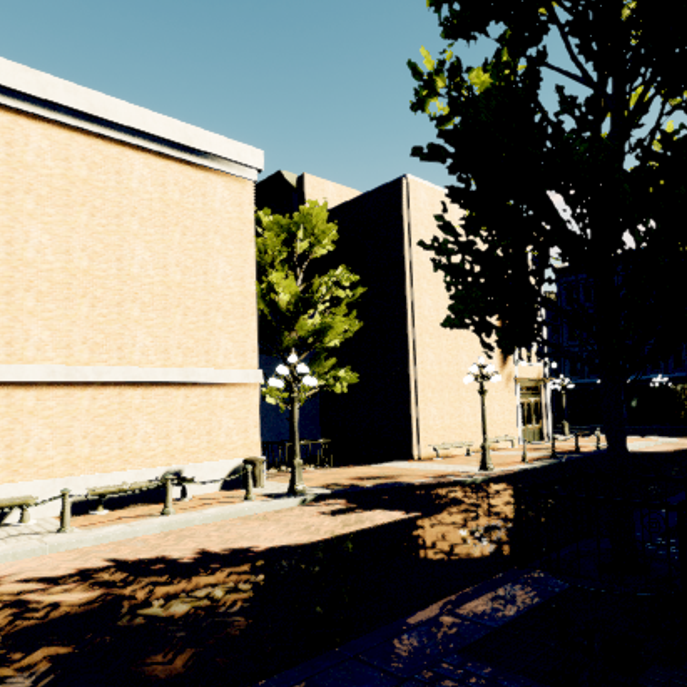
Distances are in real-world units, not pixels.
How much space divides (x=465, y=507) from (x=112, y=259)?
10.8 metres

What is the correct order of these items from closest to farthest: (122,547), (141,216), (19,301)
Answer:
(122,547) < (19,301) < (141,216)

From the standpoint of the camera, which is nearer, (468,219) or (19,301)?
(468,219)

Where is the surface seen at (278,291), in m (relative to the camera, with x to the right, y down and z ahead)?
(-2.17, -1.77, 19.59)

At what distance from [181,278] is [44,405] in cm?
476

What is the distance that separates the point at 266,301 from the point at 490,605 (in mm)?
14996

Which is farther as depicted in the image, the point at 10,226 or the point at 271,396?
the point at 271,396

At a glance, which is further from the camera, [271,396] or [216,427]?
[271,396]

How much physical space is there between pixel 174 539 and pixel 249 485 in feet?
10.9

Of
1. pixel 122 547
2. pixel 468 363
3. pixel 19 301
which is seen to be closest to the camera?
pixel 122 547

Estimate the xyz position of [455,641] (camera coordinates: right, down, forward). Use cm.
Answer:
(104, 275, 468)

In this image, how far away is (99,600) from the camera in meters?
7.15

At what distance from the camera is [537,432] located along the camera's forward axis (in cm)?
2746

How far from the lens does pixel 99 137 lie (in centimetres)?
1505

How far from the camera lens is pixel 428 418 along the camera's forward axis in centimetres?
2177

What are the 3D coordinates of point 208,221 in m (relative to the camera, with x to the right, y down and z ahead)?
(-3.83, -3.52, 16.64)

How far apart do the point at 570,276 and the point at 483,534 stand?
39.3 meters

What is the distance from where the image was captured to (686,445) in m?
22.3

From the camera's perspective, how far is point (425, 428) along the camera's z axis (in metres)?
21.6

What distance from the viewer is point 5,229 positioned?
531 inches

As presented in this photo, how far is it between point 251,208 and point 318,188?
35.5 ft

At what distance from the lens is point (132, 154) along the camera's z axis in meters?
15.5

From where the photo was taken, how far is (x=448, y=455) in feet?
73.2
